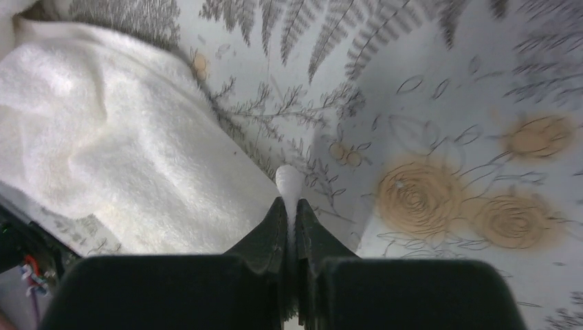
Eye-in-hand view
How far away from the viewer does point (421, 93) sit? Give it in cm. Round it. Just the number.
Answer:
14
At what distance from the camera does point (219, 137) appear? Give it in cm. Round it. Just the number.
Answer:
19
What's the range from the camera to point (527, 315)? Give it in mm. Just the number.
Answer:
144
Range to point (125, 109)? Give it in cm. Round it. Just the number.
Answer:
21
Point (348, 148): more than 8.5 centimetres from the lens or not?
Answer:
yep
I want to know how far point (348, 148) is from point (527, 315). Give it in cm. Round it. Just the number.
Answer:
12
